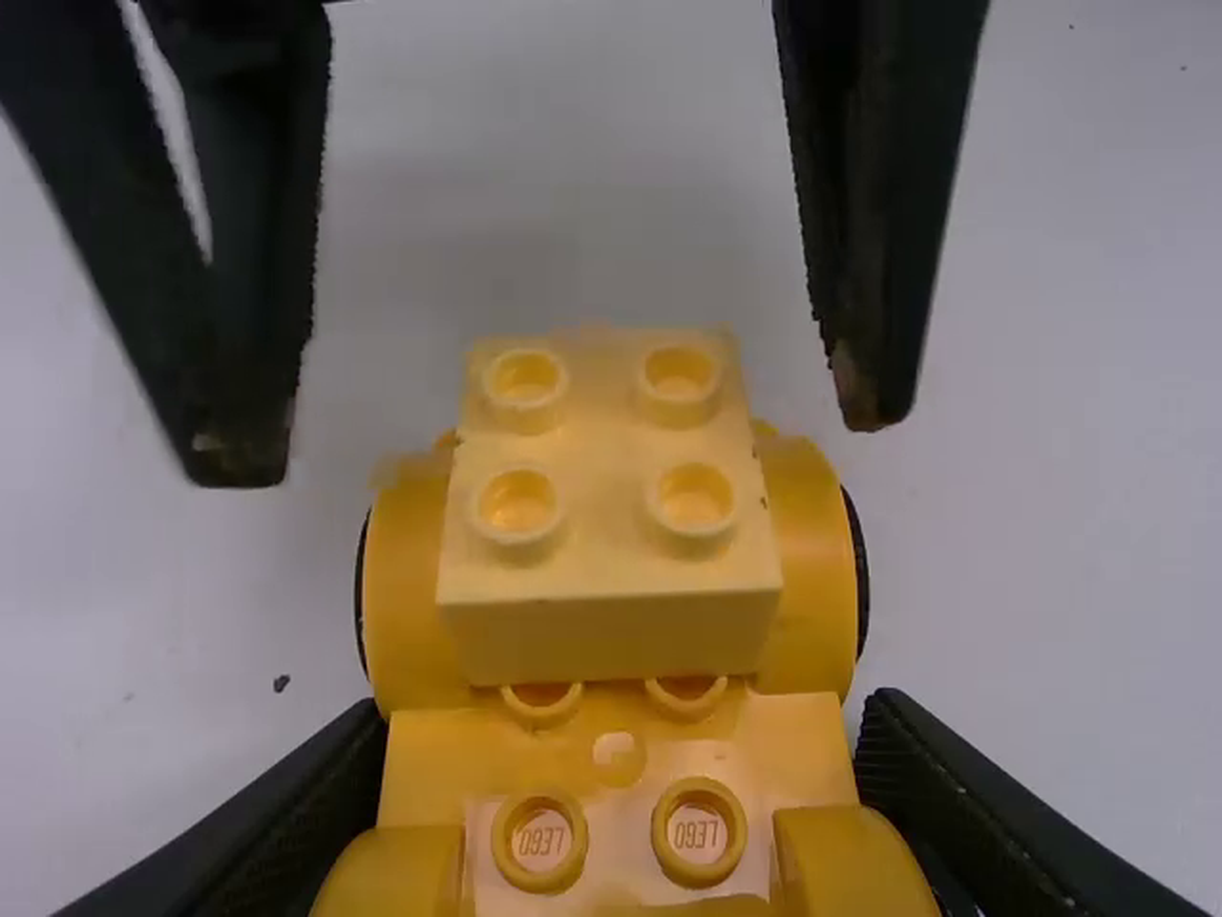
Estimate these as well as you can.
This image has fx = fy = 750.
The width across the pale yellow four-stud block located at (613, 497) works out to 32 mm.
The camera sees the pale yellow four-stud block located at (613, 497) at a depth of 76 mm.
